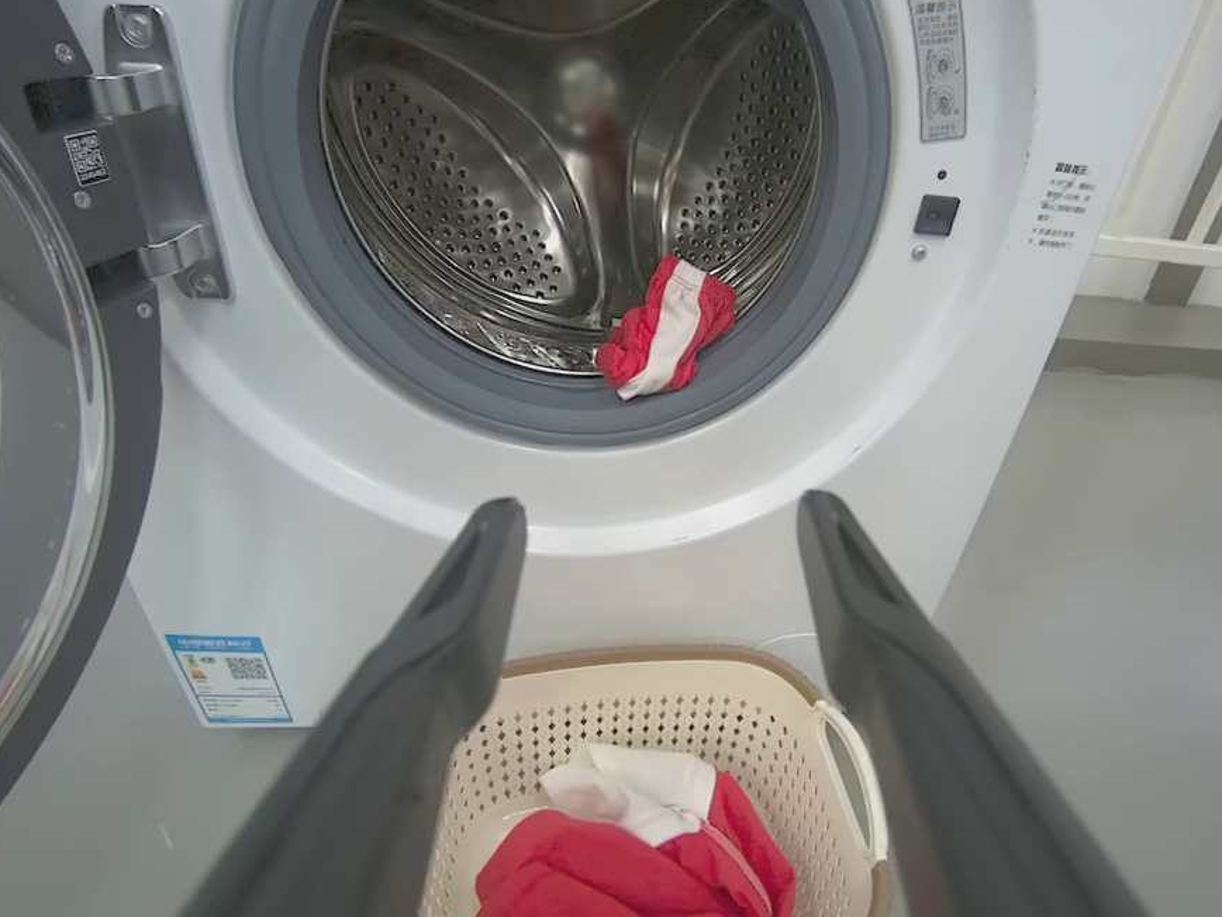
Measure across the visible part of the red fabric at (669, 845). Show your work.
Physical size ≈ 18.4 cm
Opposite edges: (503, 845), (775, 845)
Apparent size = 775 - 503 = 272 px
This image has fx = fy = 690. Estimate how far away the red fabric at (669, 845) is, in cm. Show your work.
Distance = focal length · physical size / apparent size = 690 · 18.4 / 272 = 46.7 cm
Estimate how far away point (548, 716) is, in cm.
51.5
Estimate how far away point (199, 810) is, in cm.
51.5
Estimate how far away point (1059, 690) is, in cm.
70.1
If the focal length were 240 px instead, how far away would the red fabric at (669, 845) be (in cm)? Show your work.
Distance = focal length · physical size / apparent size = 240 · 18.4 / 272 = 16.2 cm
